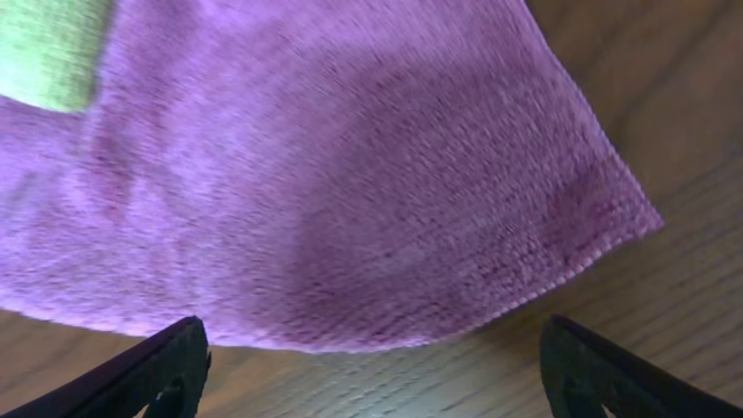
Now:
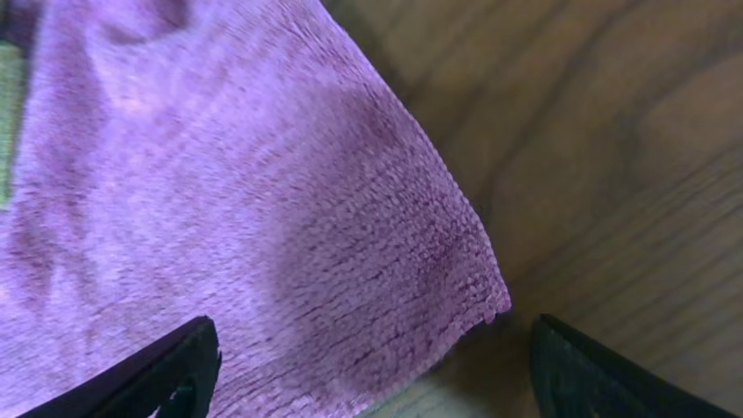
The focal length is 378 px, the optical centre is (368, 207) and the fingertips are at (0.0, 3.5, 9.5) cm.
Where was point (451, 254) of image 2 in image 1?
[585, 182]
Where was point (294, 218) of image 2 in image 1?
[419, 140]
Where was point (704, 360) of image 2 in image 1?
out of view
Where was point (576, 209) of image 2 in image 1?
[708, 148]
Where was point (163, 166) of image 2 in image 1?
[262, 82]
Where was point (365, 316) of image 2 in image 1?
[491, 236]
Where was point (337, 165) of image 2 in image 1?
[467, 92]
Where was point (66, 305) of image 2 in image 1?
[151, 216]
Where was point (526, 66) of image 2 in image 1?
[672, 9]
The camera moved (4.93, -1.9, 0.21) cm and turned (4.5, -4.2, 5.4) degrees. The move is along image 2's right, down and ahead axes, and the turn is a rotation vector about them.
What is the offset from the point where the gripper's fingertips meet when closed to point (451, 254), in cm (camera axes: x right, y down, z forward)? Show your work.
In image 1: (585, 182)
Lens distortion: small
Corrected for the turn = (585, 182) rotated by (-4.5, 4.2, -5.4) degrees = (620, 189)
Shift in x = 620 - 451 = 169 px
Pixels from centre = 620 - 368 = 252 px
Depth = (focal length * move right - pixels from centre * move ahead) / shift = (378 * 4.93 - 252 * 0.21) / 169 = (1863.54 - 52.92) / 169 = 1810.62 / 169 = 10.7 cm
Right of the camera = (x - centre x) * depth / focal length = (451 - 368) * 10.7 / 378 = 2.3 cm
Down from the camera = (y - centre y) * depth / focal length = (254 - 207) * 10.7 / 378 = 1.3 cm
From the fingertips = (right, down, depth) - fingertips = (2.3, 1.3, 10.7) - (0.0, 3.5, 9.5) = (2.3, -2.2, 1.2) cm
Would closing now pinch that exact spot? no
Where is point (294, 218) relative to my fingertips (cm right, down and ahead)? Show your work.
In image 1: (419, 140)
Lens distortion: small
Corrected for the turn = (419, 140) rotated by (-4.5, 4.2, -5.4) degrees = (442, 164)
Shift in x = 442 - 294 = 148 px
Pixels from centre = 442 - 368 = 74 px
Depth = (focal length * move right - pixels from centre * move ahead) / shift = (378 * 4.93 - 74 * 0.21) / 148 = (1863.54 - 15.54) / 148 = 1848 / 148 = 12.5 cm
Right of the camera = (x - centre x) * depth / focal length = (294 - 368) * 12.5 / 378 = -2.4 cm
Down from the camera = (y - centre y) * depth / focal length = (218 - 207) * 12.5 / 378 = 0.4 cm
From the fingertips = (right, down, depth) - fingertips = (-2.4, 0.4, 12.5) - (0.0, 3.5, 9.5) = (-2.4, -3.1, 3.0) cm
Would closing now pinch that exact spot? no
